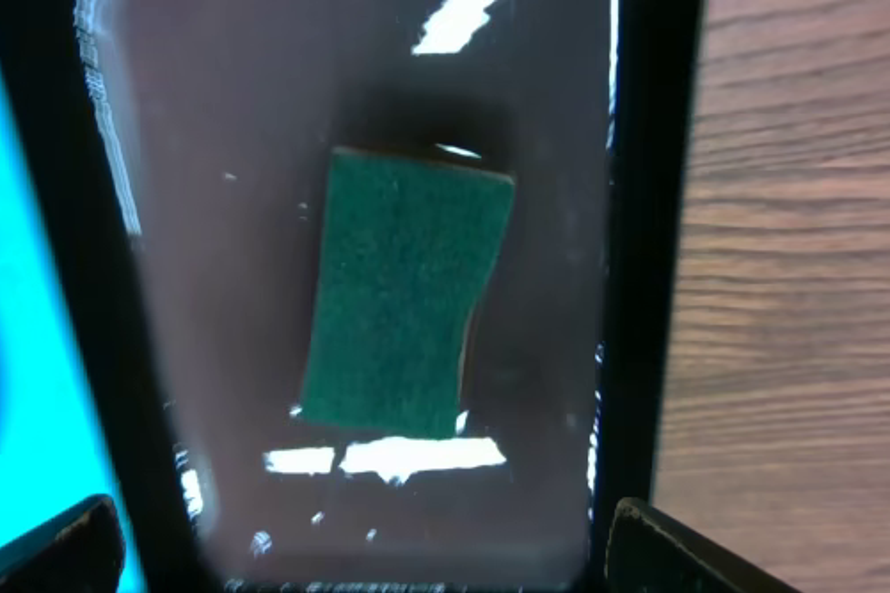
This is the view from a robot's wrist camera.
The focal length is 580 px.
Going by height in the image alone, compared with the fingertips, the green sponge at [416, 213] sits higher.
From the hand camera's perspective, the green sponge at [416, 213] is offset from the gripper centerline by 26 millimeters up.
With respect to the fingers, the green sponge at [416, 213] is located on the right.
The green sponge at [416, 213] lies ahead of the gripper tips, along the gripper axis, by 103 millimeters.
